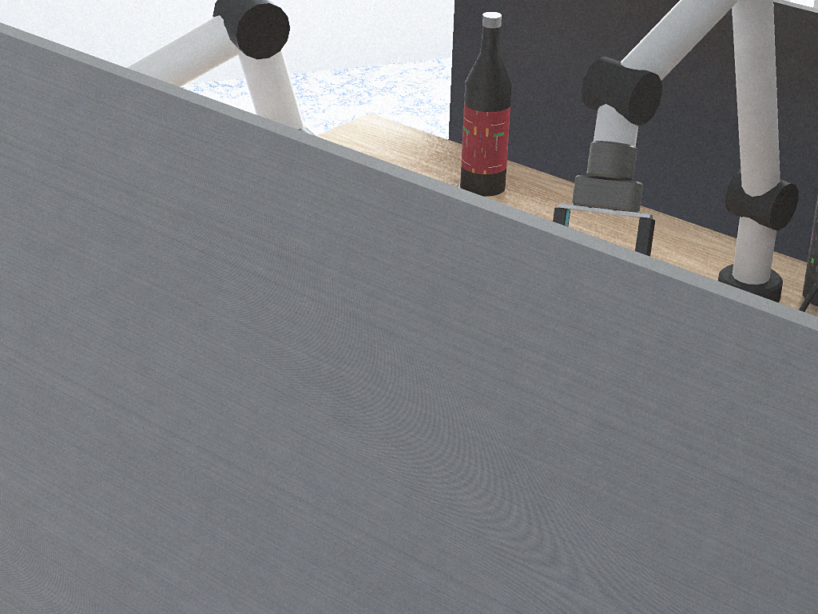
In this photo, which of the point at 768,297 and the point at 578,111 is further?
the point at 578,111

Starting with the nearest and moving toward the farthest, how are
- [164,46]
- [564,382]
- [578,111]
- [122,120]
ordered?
1. [564,382]
2. [122,120]
3. [164,46]
4. [578,111]

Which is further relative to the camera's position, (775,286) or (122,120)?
(775,286)

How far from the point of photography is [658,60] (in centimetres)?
225.6

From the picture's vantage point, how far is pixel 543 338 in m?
1.495

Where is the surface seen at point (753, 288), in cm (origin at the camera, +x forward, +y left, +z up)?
(255.0, -50.5, 2.8)

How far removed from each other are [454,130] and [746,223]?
1014 mm

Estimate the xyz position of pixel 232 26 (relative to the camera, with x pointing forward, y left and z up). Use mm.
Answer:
(2388, 242, 384)

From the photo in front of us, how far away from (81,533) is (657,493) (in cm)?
86.7

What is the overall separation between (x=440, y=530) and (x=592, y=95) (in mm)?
810

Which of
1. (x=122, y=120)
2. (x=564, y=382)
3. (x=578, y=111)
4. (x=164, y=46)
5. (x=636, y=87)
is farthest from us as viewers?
(x=578, y=111)

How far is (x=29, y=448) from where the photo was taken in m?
2.094

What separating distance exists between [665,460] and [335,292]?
370mm

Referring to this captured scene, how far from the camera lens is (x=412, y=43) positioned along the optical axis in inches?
239.42

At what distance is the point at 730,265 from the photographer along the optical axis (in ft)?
8.572

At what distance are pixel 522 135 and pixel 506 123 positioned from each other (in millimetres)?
479

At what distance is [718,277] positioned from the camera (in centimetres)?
259.2

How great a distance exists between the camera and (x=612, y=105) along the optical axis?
2.259m

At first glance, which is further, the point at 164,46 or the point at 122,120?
the point at 164,46

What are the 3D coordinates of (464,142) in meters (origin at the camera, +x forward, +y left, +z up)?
(2.870, -0.092, 0.271)

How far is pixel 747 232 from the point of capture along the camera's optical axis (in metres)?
2.528

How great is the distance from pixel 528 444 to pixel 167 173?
1.553 ft

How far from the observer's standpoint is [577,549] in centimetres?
155.8
